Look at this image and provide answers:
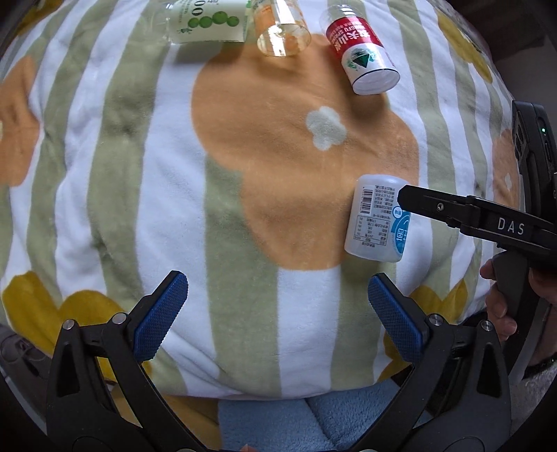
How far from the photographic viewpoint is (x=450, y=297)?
26.3 centimetres

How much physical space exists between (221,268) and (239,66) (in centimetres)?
22.6

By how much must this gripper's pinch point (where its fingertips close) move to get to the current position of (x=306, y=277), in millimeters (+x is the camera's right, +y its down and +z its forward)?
(28, 31, 87)

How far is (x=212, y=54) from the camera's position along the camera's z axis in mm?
195

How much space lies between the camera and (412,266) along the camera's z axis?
0.789 ft

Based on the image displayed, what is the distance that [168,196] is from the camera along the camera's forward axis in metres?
0.191

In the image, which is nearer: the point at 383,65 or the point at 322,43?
the point at 383,65

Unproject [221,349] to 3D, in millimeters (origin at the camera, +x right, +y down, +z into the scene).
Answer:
(-63, 146, 193)

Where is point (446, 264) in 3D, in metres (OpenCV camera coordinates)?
(0.272, 0.079, 0.264)

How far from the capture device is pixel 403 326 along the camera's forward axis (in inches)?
2.65

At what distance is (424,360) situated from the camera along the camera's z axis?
4.4cm

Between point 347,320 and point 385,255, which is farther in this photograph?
point 347,320

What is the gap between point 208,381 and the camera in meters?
0.187

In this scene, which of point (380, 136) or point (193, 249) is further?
point (380, 136)

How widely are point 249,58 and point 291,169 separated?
0.149m

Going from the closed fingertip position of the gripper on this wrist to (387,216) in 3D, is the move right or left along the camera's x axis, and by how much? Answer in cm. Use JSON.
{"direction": "right", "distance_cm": 10.0}

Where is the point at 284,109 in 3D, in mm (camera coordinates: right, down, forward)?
(5, -114, 213)

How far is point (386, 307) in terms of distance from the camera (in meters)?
0.086

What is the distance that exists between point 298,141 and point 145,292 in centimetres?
22.9

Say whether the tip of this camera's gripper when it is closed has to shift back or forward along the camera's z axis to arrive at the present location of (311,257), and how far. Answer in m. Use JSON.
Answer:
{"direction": "forward", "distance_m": 0.089}

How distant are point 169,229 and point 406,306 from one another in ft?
0.661

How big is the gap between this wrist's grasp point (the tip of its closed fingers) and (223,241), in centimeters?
9.0

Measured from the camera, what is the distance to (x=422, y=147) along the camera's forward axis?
0.816 feet

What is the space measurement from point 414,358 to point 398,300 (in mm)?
30

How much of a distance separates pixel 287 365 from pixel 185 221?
200mm
